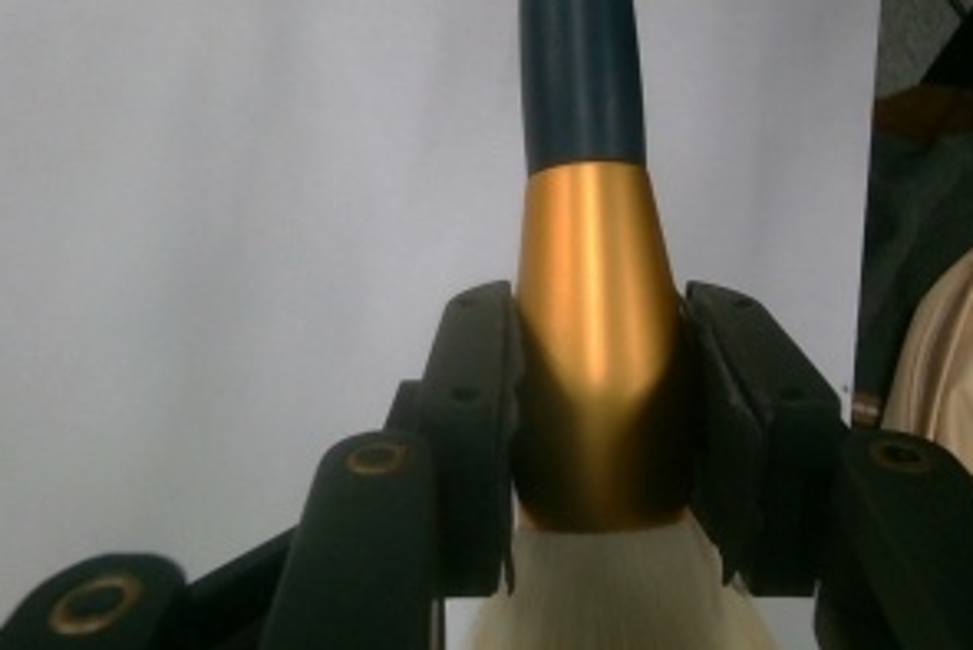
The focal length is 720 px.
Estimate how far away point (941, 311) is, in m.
0.306
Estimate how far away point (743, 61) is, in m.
0.250
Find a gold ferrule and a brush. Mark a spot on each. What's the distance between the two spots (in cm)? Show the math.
Gold ferrule: pixel (601, 460), depth ≈ 8.0 cm
Brush: pixel (621, 618), depth ≈ 7.4 cm
Difference in the image plane ≈ 1.5 cm
Depth difference = 8.0 - 7.4 = 0.6 cm
Total distance = √(difference in the image plane² + depth difference²) = √(1.5² + 0.6²) = 1.6 cm
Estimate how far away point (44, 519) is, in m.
0.174
